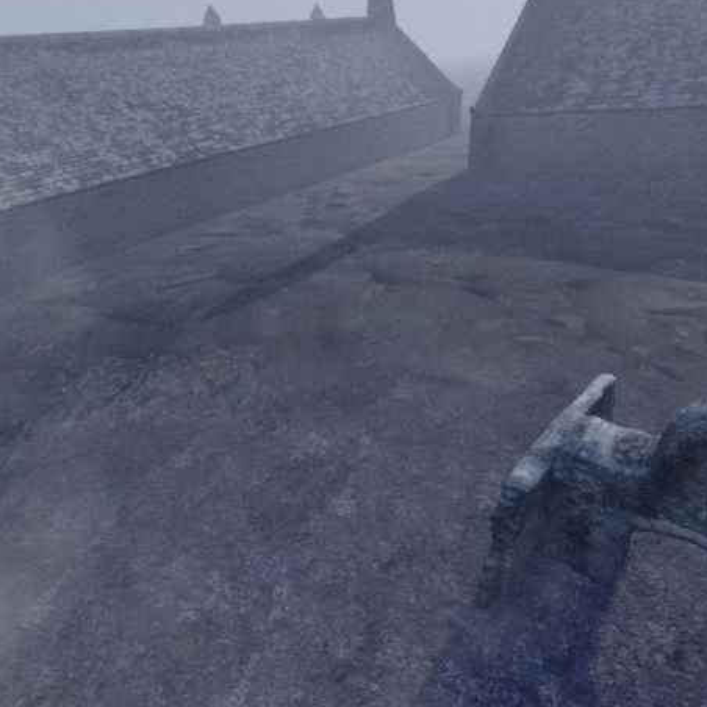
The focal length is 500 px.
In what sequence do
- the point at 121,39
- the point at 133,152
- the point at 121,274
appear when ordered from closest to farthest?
the point at 121,274 → the point at 133,152 → the point at 121,39

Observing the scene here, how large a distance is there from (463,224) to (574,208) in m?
4.57

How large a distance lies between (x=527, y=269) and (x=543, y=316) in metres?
3.30

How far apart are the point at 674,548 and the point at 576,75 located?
1028 inches

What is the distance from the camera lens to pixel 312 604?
6630 millimetres

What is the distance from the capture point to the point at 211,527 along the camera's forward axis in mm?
7800

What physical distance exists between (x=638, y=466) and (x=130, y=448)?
8.50 metres

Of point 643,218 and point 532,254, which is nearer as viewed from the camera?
point 532,254

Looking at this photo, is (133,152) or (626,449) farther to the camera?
(133,152)

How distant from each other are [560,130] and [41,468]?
2752 cm

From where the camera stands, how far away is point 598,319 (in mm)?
13060

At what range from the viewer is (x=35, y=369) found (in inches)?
499

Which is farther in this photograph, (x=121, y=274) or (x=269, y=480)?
(x=121, y=274)

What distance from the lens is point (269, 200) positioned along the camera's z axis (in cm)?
2784

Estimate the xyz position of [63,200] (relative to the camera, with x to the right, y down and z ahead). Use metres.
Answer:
(-12.20, -6.39, 19.82)

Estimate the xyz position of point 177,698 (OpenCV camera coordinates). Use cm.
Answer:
(-207, 403, 563)

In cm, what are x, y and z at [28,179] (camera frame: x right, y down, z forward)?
(-1325, -711, 1911)

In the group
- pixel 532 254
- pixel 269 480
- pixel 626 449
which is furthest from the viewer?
pixel 532 254

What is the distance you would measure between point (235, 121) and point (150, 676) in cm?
2725

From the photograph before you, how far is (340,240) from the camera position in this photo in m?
20.4

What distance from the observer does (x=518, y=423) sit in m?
9.73

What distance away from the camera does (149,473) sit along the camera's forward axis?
29.4 ft

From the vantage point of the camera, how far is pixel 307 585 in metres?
6.87
